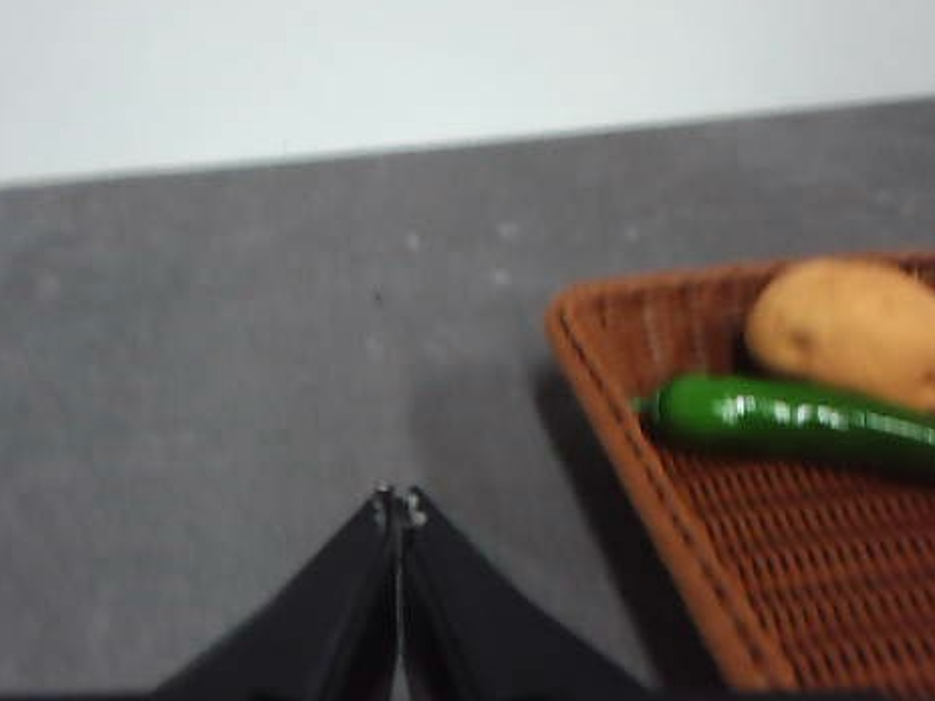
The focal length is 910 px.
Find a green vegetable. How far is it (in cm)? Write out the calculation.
Location: (720, 413)
Edges: (834, 461), (850, 392)
Size in the image = sqrt((850 - 834)**2 + (461 - 392)**2) = 71 px
True size ~ 2.7 cm
Distance from the camera = focal length * true size / size in the image = 910 * 2.7 / 71 = 34.6 cm
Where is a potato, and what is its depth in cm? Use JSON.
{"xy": [863, 327], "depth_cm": 34.7}
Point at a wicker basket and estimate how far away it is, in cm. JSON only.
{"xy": [819, 575], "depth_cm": 30.9}
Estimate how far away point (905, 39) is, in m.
0.773
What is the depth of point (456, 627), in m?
0.090
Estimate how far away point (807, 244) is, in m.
0.557
